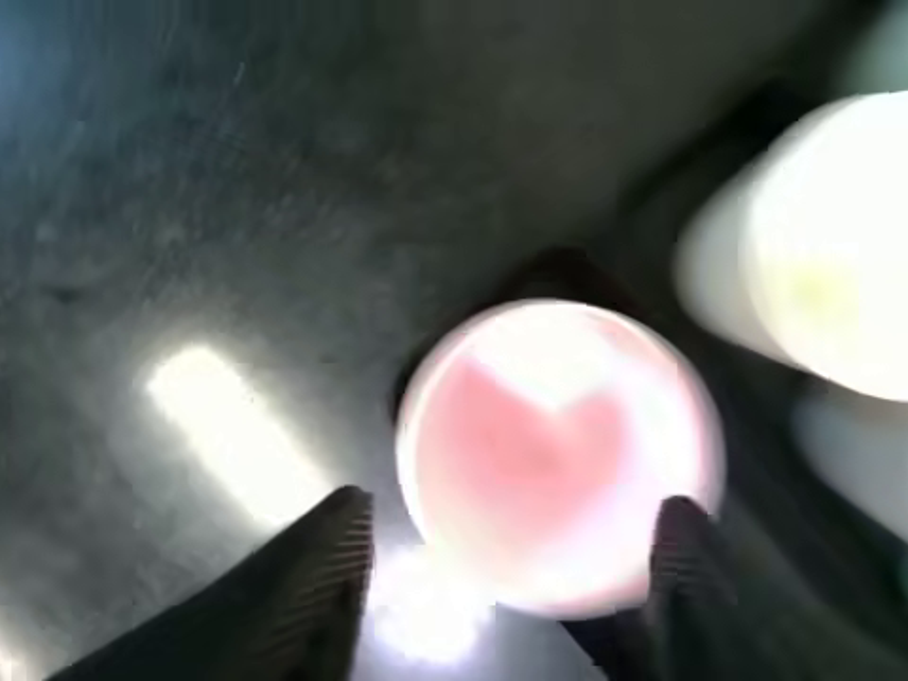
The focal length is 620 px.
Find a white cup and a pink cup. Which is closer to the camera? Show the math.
White cup: pixel (871, 254), depth ≈ 14.9 cm
Pink cup: pixel (557, 436), depth ≈ 17.0 cm
Compare the depths: 14.9 < 17.0
Closer to the camera: white cup
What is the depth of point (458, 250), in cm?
23.8
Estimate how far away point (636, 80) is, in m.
0.243
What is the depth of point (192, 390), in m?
0.229
